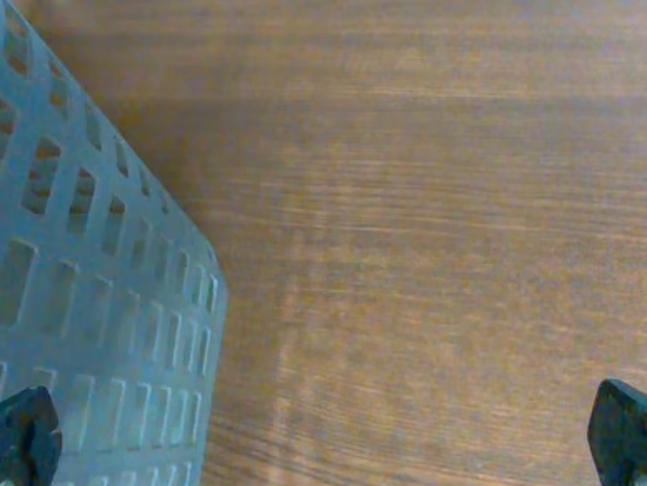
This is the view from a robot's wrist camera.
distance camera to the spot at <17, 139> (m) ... 0.16
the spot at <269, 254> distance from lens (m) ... 0.39
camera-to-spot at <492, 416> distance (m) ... 0.32
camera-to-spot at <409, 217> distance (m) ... 0.37
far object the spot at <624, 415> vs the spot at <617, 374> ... spot at <617, 374>
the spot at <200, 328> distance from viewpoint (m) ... 0.33
